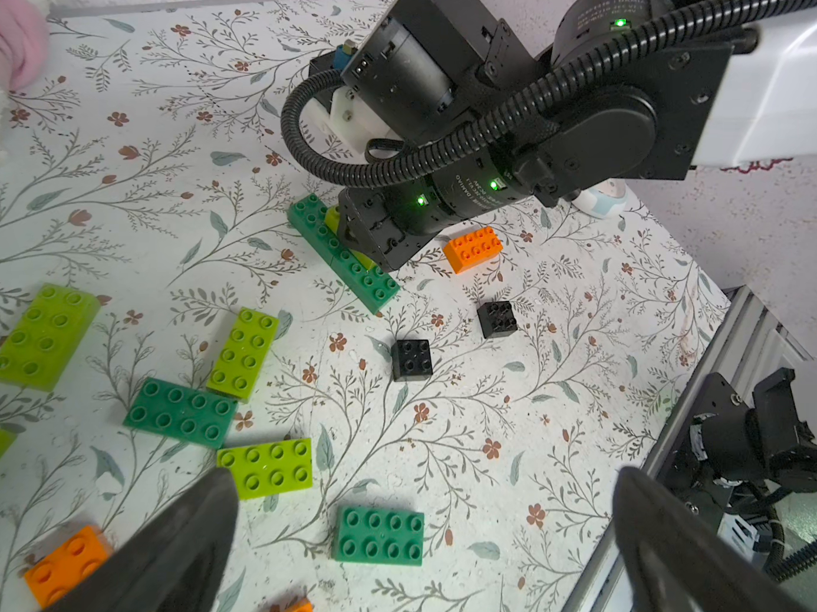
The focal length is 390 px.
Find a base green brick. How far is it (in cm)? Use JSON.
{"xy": [374, 287], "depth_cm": 38.3}
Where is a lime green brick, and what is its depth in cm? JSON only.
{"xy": [36, 353], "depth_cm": 26.6}
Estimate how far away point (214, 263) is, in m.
0.352
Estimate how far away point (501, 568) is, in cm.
33.0
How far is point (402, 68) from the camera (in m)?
0.188
